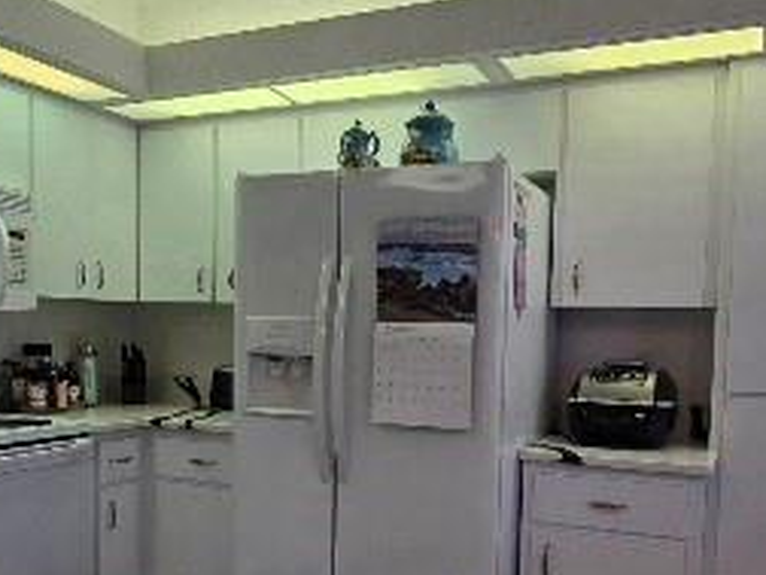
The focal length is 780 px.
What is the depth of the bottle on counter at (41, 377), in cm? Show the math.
Endpoints: (34, 342), (44, 411)
True size ≈ 30.0 cm
Apparent size = √((44 - 34)² + (411 - 342)²) = 70 px
Distance = focal length · true size / apparent size = 780 · 30.0 / 70 = 334.3 cm
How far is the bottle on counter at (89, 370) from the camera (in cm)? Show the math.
Endpoints: (86, 342), (89, 407)
True size ≈ 30.1 cm
Apparent size = √((89 - 86)² + (407 - 342)²) = 65 px
Distance = focal length · true size / apparent size = 780 · 30.1 / 65 = 361.2 cm
